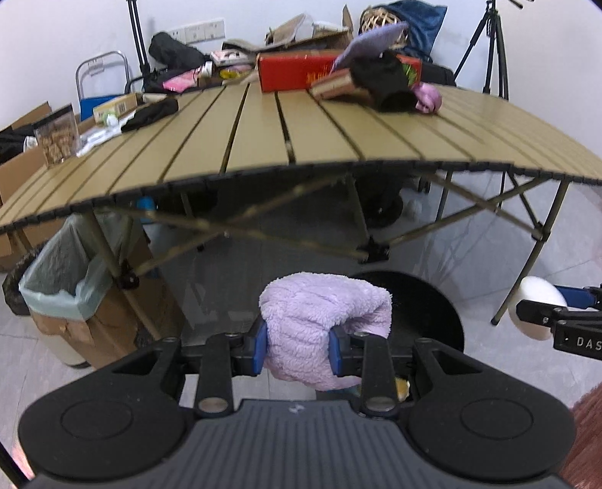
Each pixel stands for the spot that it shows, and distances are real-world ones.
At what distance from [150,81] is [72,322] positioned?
0.777 meters

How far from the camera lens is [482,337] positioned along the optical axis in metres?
0.601

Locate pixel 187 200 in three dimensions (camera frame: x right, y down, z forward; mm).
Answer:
(-331, -130, 784)

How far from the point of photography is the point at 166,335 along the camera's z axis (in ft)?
1.909

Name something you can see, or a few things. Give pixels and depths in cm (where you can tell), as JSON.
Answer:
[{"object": "round black bin", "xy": [426, 298], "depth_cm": 41.5}, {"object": "red box", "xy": [296, 72], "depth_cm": 46.4}, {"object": "slatted tan table", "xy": [319, 137], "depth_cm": 27.8}, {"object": "pale green bag liner", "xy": [70, 278], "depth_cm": 47.5}, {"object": "foam", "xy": [537, 298], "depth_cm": 17.5}, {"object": "fluffy lilac cloth ring", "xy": [327, 320]}]

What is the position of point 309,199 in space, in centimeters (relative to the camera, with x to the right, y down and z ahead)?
(3.2, -17.5, 110.3)

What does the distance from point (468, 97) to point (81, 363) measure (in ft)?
3.923

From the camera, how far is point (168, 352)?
0.080 meters

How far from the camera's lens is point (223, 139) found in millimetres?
294

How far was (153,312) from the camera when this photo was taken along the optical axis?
0.537 meters

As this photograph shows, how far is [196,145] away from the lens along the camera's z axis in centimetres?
28.5

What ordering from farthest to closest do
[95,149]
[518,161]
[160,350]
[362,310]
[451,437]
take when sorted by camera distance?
[95,149] > [518,161] > [362,310] > [160,350] > [451,437]

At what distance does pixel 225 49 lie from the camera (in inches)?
30.04

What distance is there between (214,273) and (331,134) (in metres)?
0.645

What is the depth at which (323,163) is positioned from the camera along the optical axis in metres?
0.231

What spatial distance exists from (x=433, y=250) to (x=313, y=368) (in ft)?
2.782

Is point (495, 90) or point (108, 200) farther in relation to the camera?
point (495, 90)

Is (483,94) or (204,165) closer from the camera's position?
(204,165)
